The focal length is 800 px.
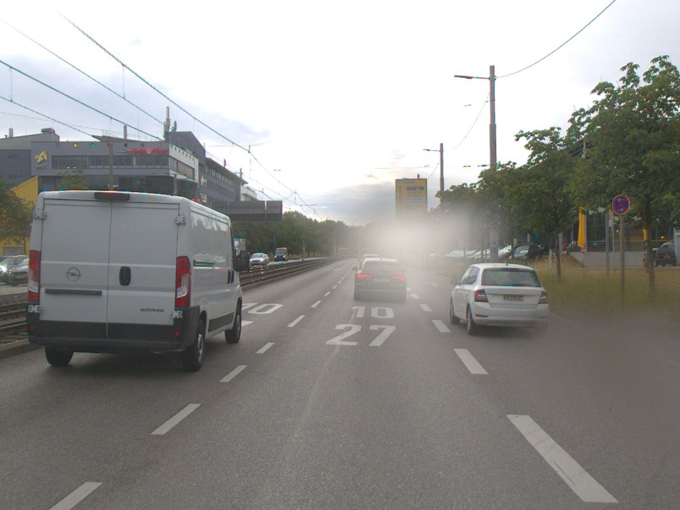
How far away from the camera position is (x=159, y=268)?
9.28 meters

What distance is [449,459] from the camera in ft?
21.2

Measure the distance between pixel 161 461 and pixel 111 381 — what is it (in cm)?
399

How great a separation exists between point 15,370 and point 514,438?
21.5 ft

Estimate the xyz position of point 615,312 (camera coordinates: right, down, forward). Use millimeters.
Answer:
(6273, 1248, 18192)

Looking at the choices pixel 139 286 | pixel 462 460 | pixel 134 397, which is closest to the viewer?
pixel 462 460

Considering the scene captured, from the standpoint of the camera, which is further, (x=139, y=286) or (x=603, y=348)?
(x=603, y=348)

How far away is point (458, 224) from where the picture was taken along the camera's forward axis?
47685 mm

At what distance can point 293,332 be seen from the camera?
1626 centimetres

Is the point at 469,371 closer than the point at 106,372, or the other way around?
the point at 106,372

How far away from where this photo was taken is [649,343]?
49.0ft

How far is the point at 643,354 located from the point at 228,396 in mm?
7942

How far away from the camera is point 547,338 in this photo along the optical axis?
16.2 meters

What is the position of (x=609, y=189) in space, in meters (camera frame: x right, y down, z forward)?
(6.12, -1.42, 18.16)

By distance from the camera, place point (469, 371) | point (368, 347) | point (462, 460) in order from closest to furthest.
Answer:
point (462, 460)
point (469, 371)
point (368, 347)

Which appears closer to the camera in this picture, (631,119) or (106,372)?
(106,372)

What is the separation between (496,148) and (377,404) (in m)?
36.7

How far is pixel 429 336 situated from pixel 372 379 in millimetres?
5592

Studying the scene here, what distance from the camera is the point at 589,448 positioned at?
6860 millimetres

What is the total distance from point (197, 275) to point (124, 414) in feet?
7.55

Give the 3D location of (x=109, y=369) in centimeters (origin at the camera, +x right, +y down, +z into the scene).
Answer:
(-307, 145, 1078)

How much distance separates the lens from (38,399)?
339 inches

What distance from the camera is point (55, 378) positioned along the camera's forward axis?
9.90 meters
